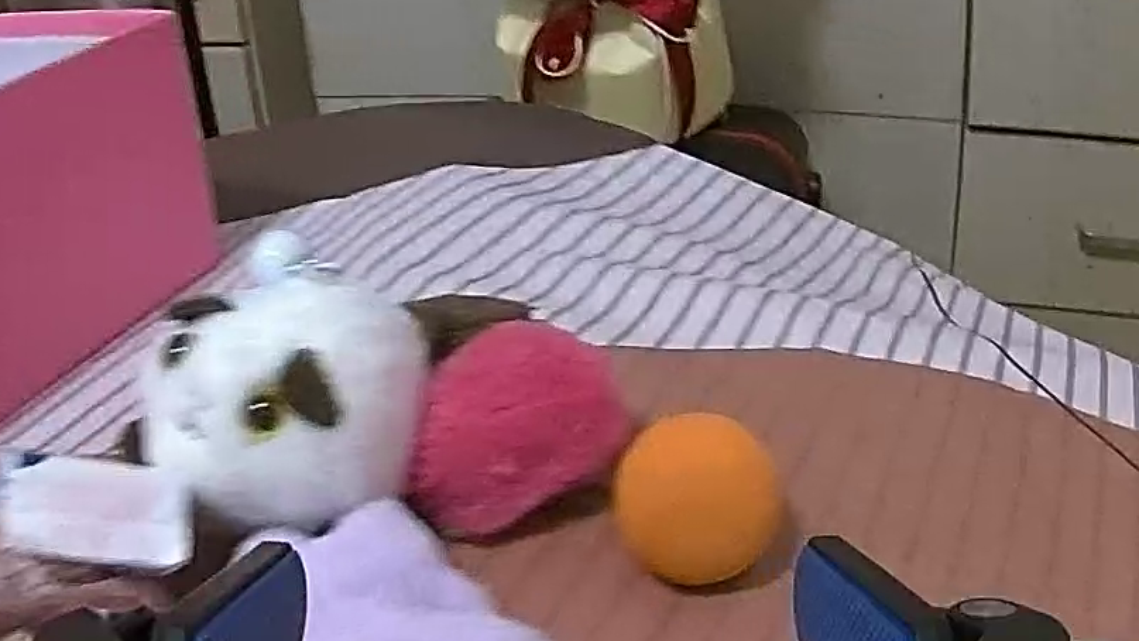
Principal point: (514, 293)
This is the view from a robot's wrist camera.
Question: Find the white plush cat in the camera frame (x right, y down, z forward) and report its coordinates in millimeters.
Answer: [-58, 16, 231]

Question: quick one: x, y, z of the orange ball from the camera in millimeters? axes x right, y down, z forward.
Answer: [34, 39, 235]

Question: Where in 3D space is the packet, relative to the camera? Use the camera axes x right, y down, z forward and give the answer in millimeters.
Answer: [-96, 40, 208]

